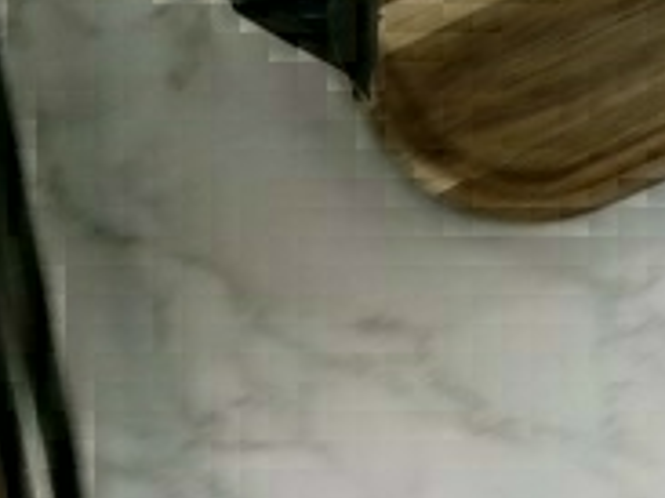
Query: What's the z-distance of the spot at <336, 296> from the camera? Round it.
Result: approx. 15 inches
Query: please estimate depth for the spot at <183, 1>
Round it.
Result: approx. 15 inches
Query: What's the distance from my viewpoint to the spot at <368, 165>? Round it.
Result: approx. 15 inches
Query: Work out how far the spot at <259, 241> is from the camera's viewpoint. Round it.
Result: approx. 15 inches
